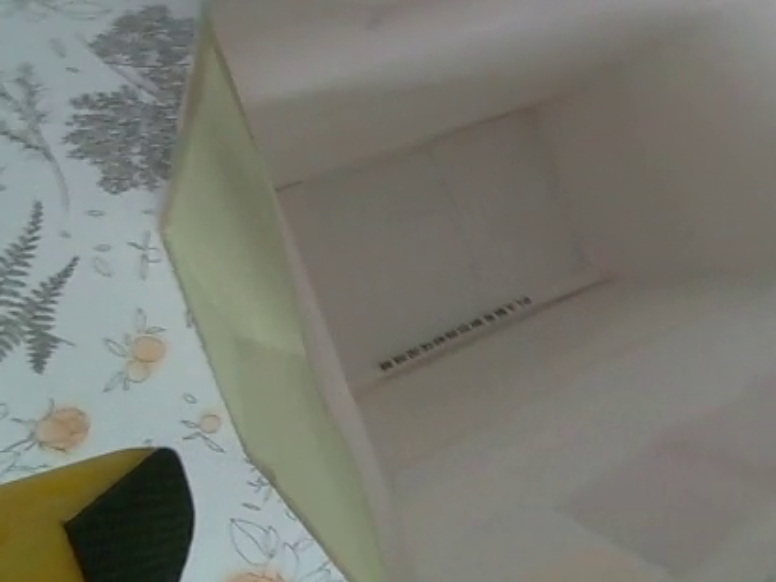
lateral correction for the bag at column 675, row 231: Right.
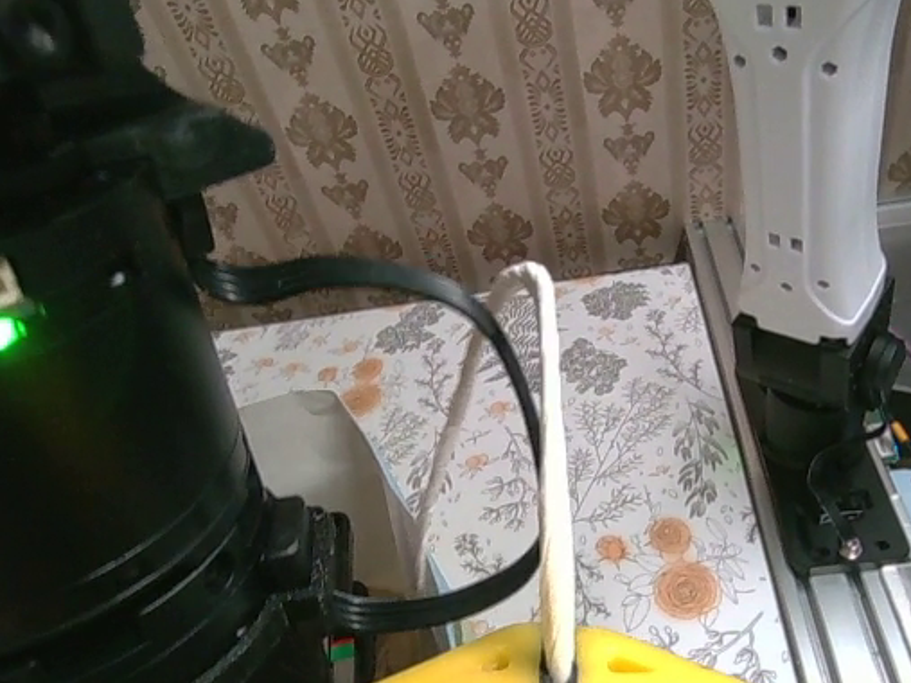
lateral correction for the motor: Left.
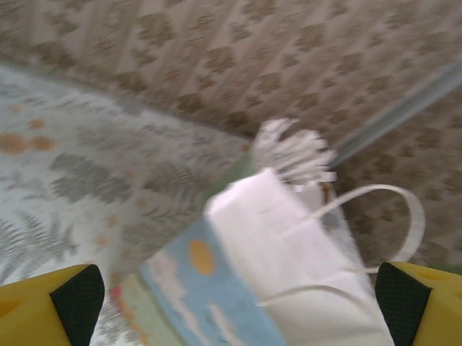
lateral correction for the bag at column 289, row 274: Right.
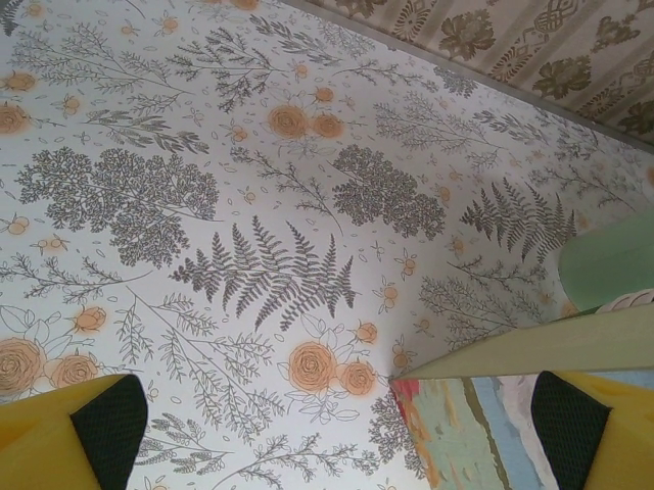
lateral correction for the paper bag at column 511, row 409: Right.
